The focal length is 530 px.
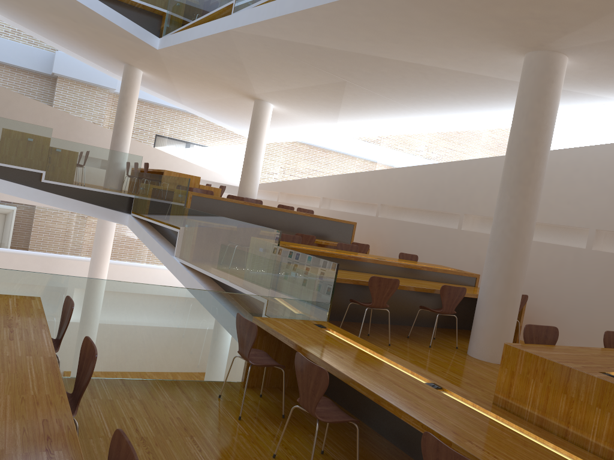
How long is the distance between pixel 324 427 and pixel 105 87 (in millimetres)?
12672

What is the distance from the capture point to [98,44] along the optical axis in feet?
38.2

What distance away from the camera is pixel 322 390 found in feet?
9.88

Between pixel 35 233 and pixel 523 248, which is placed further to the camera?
pixel 35 233

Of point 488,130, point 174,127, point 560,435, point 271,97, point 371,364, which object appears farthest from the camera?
point 174,127

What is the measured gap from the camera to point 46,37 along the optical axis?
1318cm

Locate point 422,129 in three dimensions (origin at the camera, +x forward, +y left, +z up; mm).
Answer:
(9886, -2146, 1878)

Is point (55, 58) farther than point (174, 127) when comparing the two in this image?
No

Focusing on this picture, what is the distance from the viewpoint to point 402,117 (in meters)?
9.79

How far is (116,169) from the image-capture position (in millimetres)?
9998

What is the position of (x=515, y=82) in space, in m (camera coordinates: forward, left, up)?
(6.80, -2.67, 1.88)

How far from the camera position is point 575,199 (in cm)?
693

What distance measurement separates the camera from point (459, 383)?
176 inches

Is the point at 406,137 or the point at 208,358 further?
the point at 406,137

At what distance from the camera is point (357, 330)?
5.89 metres

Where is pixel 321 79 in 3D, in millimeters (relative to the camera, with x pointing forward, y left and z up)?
(8786, -243, 2482)

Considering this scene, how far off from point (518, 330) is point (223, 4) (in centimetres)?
615

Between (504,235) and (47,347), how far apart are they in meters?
4.40

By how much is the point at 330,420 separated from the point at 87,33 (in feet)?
34.9

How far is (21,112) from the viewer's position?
42.7 ft

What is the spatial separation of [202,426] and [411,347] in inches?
105

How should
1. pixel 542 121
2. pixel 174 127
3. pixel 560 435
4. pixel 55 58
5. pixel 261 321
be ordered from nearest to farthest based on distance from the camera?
pixel 560 435
pixel 261 321
pixel 542 121
pixel 55 58
pixel 174 127

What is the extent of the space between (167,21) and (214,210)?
4.14 metres
